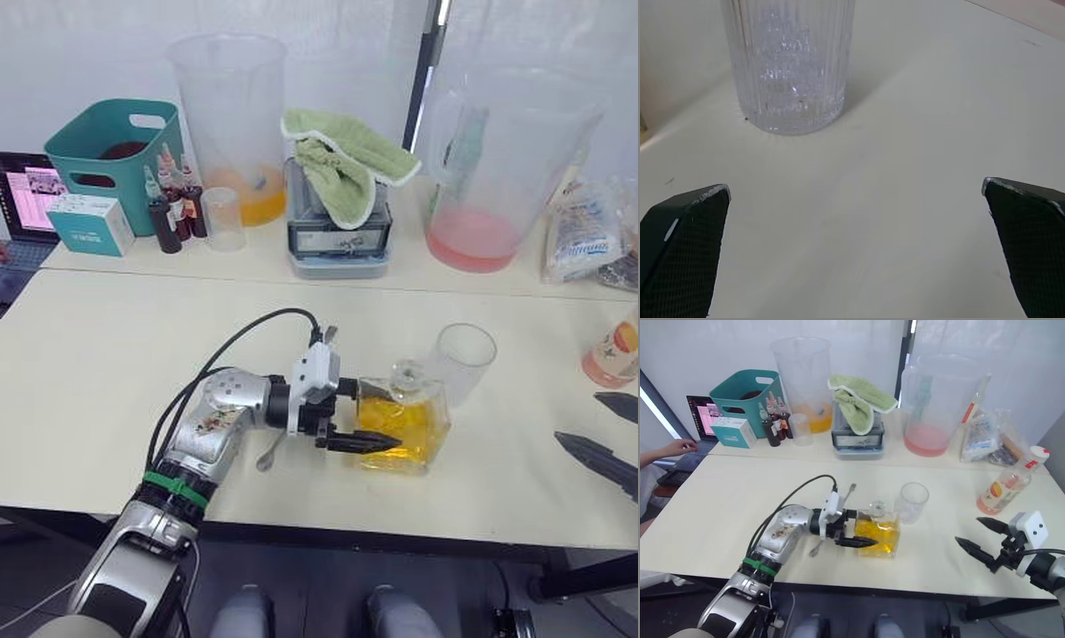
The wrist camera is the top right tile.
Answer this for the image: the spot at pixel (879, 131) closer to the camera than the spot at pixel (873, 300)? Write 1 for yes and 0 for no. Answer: 0
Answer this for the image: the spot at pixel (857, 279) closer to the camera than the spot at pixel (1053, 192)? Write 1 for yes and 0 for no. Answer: 0
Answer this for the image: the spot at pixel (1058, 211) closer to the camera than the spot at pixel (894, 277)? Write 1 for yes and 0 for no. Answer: 1
